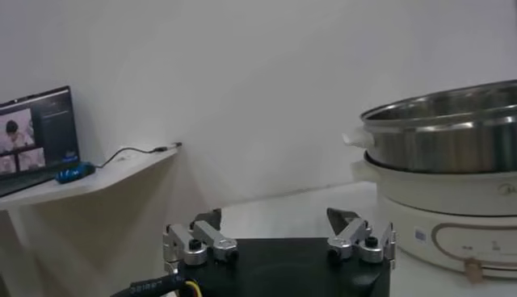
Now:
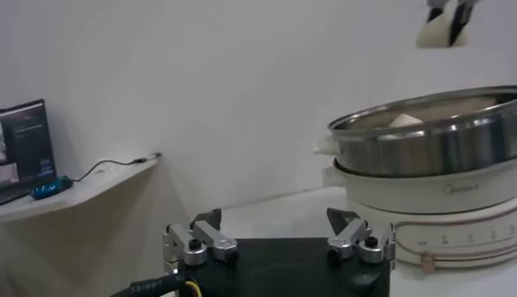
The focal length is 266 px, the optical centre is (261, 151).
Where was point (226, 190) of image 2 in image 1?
[246, 183]
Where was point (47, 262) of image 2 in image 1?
[70, 246]
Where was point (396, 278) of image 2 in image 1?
[435, 286]
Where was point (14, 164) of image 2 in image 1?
[41, 149]
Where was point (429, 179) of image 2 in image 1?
[481, 177]
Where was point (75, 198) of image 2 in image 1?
[96, 184]
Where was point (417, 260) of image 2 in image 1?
[460, 267]
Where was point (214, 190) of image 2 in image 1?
[234, 181]
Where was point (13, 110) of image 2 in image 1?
[41, 96]
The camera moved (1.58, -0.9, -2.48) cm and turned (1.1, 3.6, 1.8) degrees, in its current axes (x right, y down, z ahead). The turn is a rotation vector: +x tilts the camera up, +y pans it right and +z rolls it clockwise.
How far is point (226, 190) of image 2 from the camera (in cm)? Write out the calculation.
In image 1: (246, 183)
Lens distortion: small
Corrected for the turn = (246, 183) rotated by (-1.1, -3.6, -1.8) degrees = (230, 189)
Disparity in x = 230 - 226 = 4 px, too small to triangulate
Depth by eye ≈ 82.6 cm
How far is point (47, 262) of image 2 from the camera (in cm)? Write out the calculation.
In image 1: (70, 246)
Lens distortion: small
Corrected for the turn = (70, 246) rotated by (-1.1, -3.6, -1.8) degrees = (45, 263)
Disparity in x = 45 - 47 = -2 px, too small to triangulate
Depth by eye ≈ 92.1 cm
